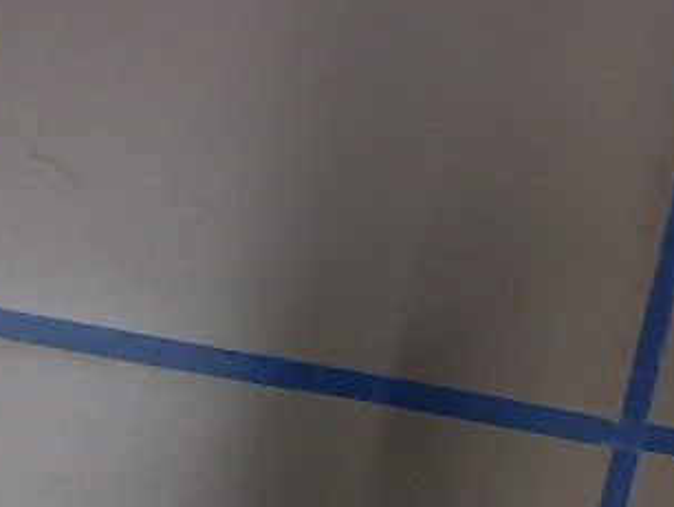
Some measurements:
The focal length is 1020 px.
[request] Let me know whether point x=329, y=225 is farther from the camera than 20 cm.
[reply] Yep
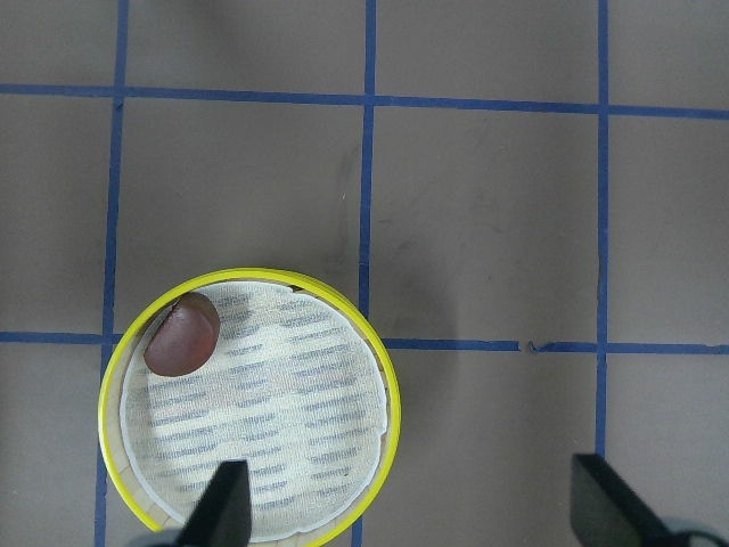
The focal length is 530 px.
[request] Let me know whether point x=494, y=218 is farther from the camera than 20 cm.
[reply] Yep
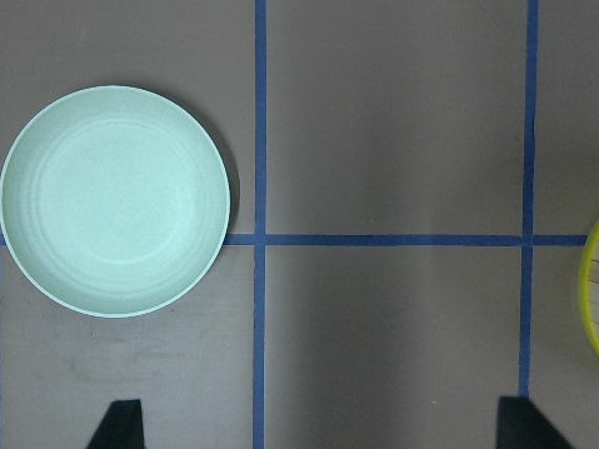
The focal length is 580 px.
[request] Let me know whether point x=507, y=349 is farther from the camera than 28 cm.
[reply] Yep
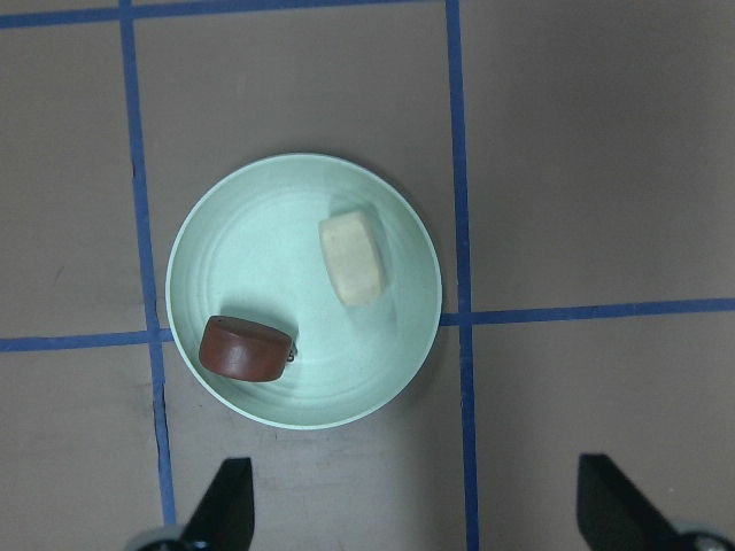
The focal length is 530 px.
[request] Let me know whether point x=57, y=56 is farther from the camera than 80 cm.
[reply] Nope
